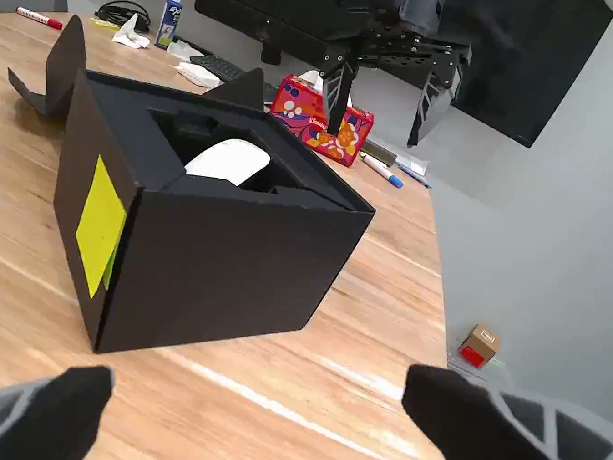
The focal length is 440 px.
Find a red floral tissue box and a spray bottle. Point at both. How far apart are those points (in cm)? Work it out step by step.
Red floral tissue box: at (296, 105), depth ≈ 99.8 cm
Spray bottle: at (171, 12), depth ≈ 123.1 cm
Offset across the image ≈ 50.0 cm
Depth offset = 123.1 − 99.8 = 23.3 cm
Straight-line distance = √(offset across the image² + depth offset²) = √(50.0² + 23.3²) = 55.2 cm
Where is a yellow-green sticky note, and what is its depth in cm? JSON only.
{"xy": [103, 218], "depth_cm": 31.0}
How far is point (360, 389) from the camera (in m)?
0.434
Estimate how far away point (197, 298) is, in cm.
35.5
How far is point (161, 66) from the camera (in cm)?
110.7
